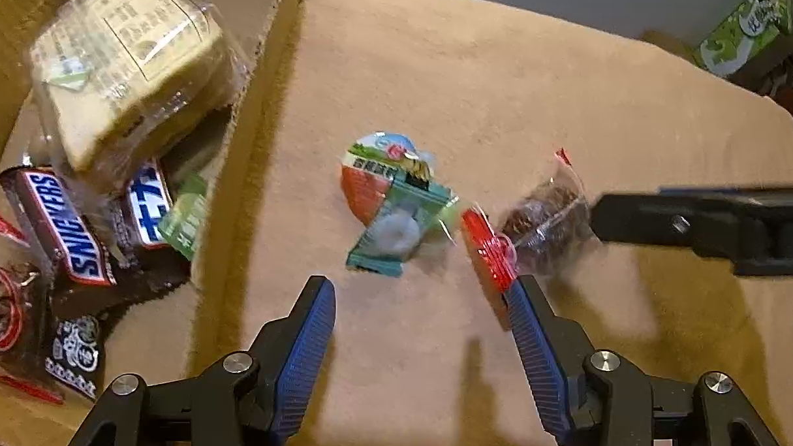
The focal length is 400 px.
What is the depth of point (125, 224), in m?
0.131
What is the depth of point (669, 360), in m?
0.197
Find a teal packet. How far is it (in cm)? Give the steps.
Pixel: (411, 207)
Edge pixels: (373, 272), (427, 182)
Apparent size = √((427 − 373)² + (272 − 182)²) = 105 px
Real size ≈ 4.6 cm
Distance from the camera = focal length × real size / apparent size = 400 × 4.6 / 105 = 17.5 cm
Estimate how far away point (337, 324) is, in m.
0.161
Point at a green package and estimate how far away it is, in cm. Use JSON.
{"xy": [737, 28], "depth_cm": 63.9}
